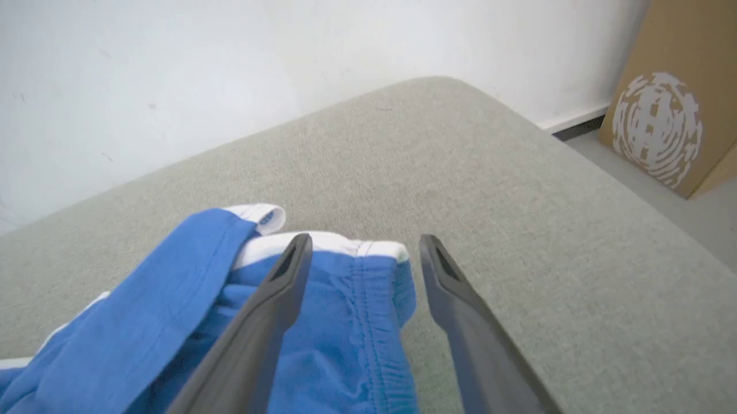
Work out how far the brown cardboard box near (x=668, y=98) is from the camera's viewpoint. 55cm
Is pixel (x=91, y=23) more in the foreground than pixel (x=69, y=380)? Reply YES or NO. NO
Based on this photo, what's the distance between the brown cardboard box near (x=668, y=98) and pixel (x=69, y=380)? 93cm
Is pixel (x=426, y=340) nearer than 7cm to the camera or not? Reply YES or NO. NO
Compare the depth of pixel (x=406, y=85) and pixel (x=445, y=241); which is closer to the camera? pixel (x=445, y=241)
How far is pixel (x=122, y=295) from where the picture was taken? 15cm
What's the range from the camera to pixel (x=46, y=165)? 45cm
